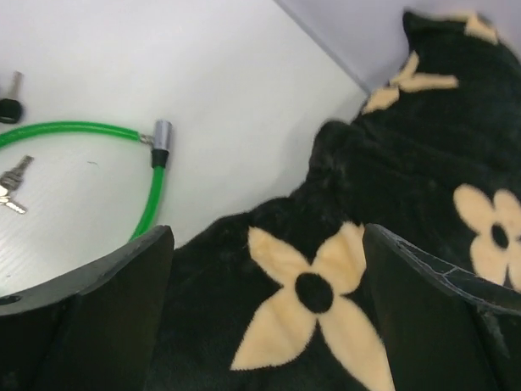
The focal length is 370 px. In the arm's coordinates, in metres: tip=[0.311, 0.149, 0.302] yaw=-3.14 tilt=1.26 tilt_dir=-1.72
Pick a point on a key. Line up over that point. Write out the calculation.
Key: pixel (10, 181)
Going straight down, the gripper lands at: (158, 287)
Gap right in the picture ≈ -0.156 m
Gap up in the picture ≈ 0.098 m
Picture right, in the arm's axes = (cos(yaw), sin(yaw)) = (cos(-3.14), sin(-3.14)) = (-1.000, -0.002)
Picture up, in the arm's axes = (-sin(yaw), cos(yaw)) = (0.002, -1.000)
Move = gap right × picture right + gap up × picture up = -0.156 × (-1.000, -0.002) + 0.098 × (0.002, -1.000) = (0.156, -0.098) m
New position = tip + move = (0.311, 0.149) + (0.156, -0.098) = (0.467, 0.051) m
Distance to move = √(0.156² + (-0.098)²) = 0.184 m
Lined up to begin with (within 0.02 m)? 0.184 ≥ 0.02, so no
